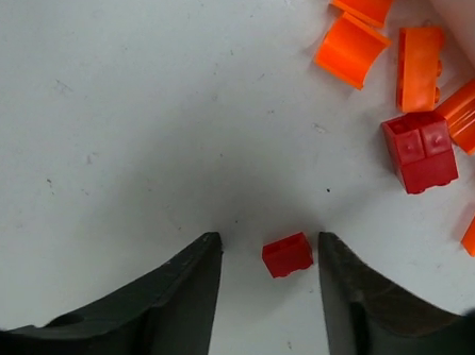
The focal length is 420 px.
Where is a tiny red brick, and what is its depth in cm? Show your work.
Position in the image: (288, 254)
Edges: (265, 264), (311, 247)
Apparent span = sqrt((311 - 265)^2 + (264 - 247)^2) = 49 px
True span: about 1.7 cm
Depth = focal length * true span / apparent span = 420 * 1.7 / 49 = 14.6 cm
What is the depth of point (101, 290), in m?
0.160
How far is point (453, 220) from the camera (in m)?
0.146
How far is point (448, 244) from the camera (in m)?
0.150
